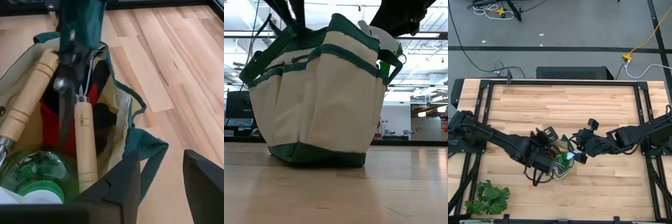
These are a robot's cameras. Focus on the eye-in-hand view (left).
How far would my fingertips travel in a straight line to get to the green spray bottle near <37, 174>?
4.5 in, roughly.

